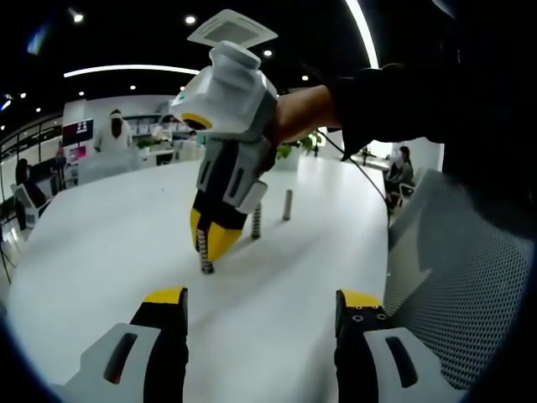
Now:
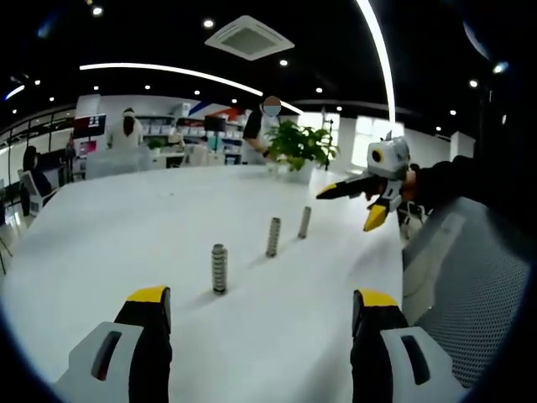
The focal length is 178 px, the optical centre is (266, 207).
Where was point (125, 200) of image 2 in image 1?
[118, 200]
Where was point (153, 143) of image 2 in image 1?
[143, 143]
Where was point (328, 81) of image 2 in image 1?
[314, 68]
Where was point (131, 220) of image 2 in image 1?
[125, 217]
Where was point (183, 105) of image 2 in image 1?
[169, 102]
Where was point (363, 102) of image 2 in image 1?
hidden
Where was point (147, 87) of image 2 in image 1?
[132, 88]
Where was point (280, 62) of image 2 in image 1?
[264, 53]
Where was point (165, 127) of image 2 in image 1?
[153, 125]
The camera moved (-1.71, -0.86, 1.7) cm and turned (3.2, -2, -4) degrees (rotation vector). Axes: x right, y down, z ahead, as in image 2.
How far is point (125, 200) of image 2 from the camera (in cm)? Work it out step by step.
Match in image 1: (118, 200)
Lens distortion: too large to triangulate
Depth ≈ 39.8 cm
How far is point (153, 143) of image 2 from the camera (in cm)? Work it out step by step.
Match in image 1: (143, 143)
Lens distortion: too large to triangulate
Depth ≈ 272.9 cm
